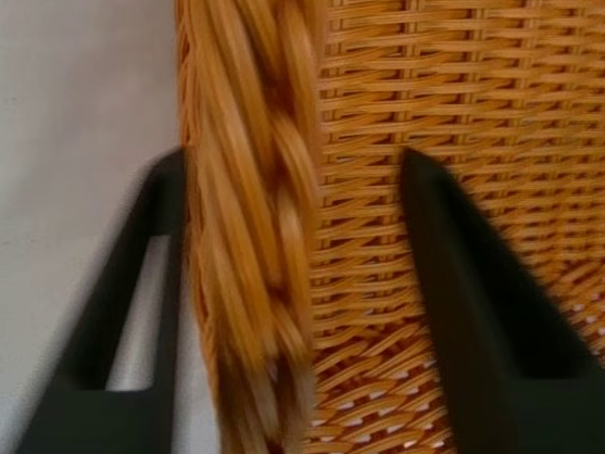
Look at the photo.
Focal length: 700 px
Depth check: which is nearer the camera, the spot at x=106, y=30 or the spot at x=357, y=144?
=> spot at x=106, y=30
How far away does the spot at x=366, y=148 sit from the point where this was shot (millimetres)? No need to be exact.
=> 171
The spot at x=150, y=61 is how far from the camera (millimetres)? No need to be exact.
=> 155
Would the spot at x=19, y=199 be more than 300 mm from the camera in this shot? Yes or no?
=> no
Estimate the distance from the camera to the spot at x=59, y=190. Measure in millimetres. No need to be exact.
=> 153
If you stretched a string from the spot at x=19, y=199 straight to the spot at x=336, y=127, how long would it be (millimetres)? No need to be exact.
=> 74
